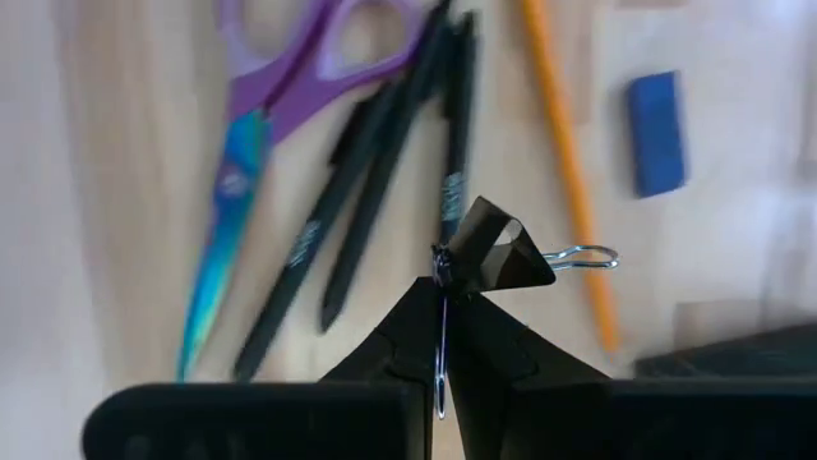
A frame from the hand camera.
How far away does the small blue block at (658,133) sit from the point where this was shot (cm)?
Close to 17.4 centimetres.
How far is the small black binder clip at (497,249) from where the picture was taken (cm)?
It's roughly 9.6 centimetres from the lens.
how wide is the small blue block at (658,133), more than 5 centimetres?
nope
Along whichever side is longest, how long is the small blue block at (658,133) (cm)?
It comes to about 5.0 centimetres.
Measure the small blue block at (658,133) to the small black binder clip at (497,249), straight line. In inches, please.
About 4.9 inches apart.
